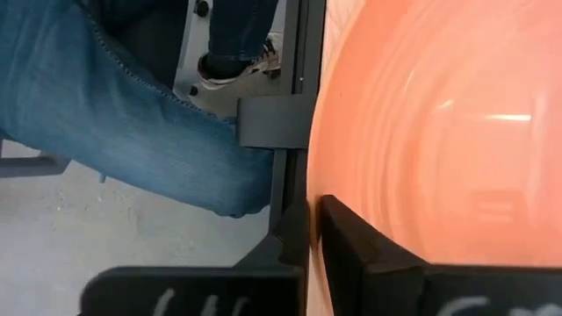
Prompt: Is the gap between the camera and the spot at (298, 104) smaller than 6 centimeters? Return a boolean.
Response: False

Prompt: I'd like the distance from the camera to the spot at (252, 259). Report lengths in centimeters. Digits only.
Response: 5.9

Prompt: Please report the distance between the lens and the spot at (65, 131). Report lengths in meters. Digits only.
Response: 0.373

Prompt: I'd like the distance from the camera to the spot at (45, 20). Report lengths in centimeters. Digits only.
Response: 38.9

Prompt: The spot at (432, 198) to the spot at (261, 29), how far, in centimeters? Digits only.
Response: 64.0

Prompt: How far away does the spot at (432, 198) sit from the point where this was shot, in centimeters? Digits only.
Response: 12.2

